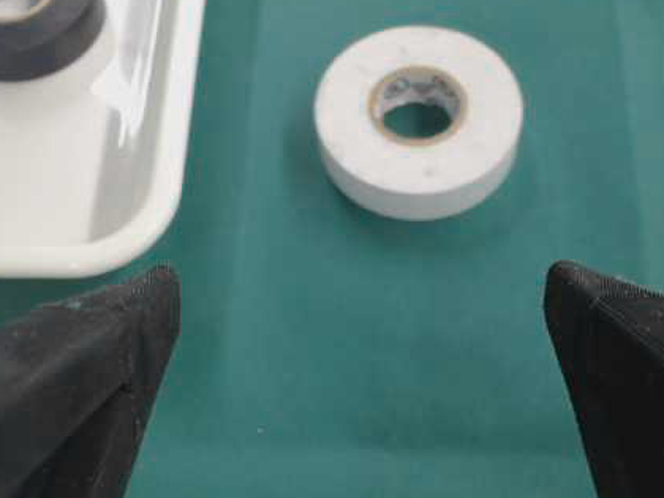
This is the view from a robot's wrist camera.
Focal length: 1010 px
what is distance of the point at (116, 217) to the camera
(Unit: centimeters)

about 36.9 cm

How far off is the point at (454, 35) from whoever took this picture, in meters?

about 0.386 m

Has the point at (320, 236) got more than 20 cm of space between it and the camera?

yes

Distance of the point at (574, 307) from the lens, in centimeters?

about 14.5 cm

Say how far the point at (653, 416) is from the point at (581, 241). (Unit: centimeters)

about 25.1 cm

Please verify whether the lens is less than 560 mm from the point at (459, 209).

yes

